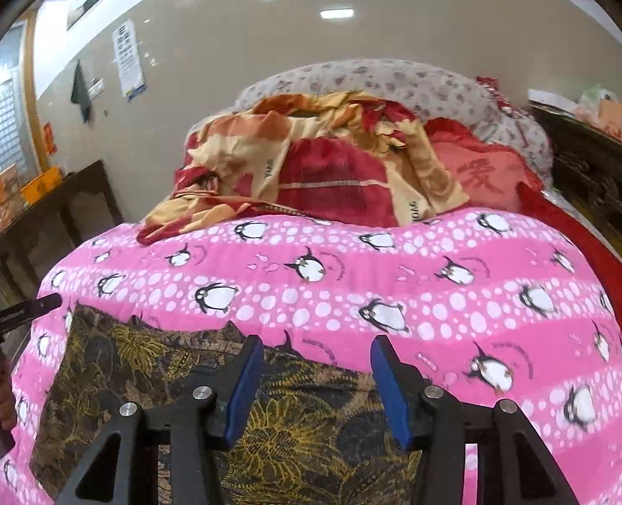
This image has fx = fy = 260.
- So how far away from us is the flowered duvet near (331, 165) in this picture?
A: 60.7 centimetres B: 37.8 centimetres
- A: 60.7 centimetres
- Verify: the spot at (122, 387) has smaller depth from the camera than the red pillow near (484, 178).
A: No B: Yes
- B: Yes
- If you stretched a string from the flowered duvet near (331, 165) straight to the red pillow near (484, 178), how long would it be?
A: 39.7 centimetres B: 18.4 centimetres
- A: 39.7 centimetres
- Can you estimate how far the spot at (224, 120) is from the spot at (369, 319)?
A: 58.5 centimetres B: 113.4 centimetres
- A: 58.5 centimetres
- If I'm looking through this camera, how far away is the spot at (519, 245)?
A: 17.0 centimetres B: 28.0 centimetres
- B: 28.0 centimetres
